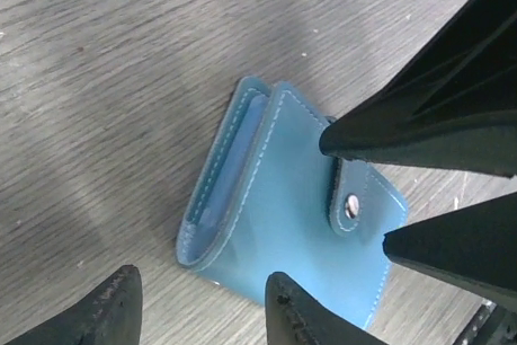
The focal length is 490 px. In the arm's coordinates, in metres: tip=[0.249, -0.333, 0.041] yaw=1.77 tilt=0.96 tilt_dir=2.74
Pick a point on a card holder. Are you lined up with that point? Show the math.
Card holder: at (294, 211)
Spot straight below the gripper: (157, 263)
Error right in the image ≈ 0.045 m
Error up in the image ≈ 0.017 m
Image right, in the arm's axes = (cos(yaw), sin(yaw)) = (cos(1.77), sin(1.77)) = (-0.198, 0.980)
Image up, in the arm's axes = (-sin(yaw), cos(yaw)) = (-0.980, -0.198)
Move = error right * image right + error up * image up = 0.045 * (-0.198, 0.980) + 0.017 * (-0.980, -0.198) = (-0.026, 0.041) m
Target = tip + move = (0.249, -0.333) + (-0.026, 0.041) = (0.223, -0.292) m
Distance to move = sqrt((-0.026)^2 + 0.041^2) = 0.049 m
Lined up (within 0.02 m)? 0.049 >= 0.02, so no
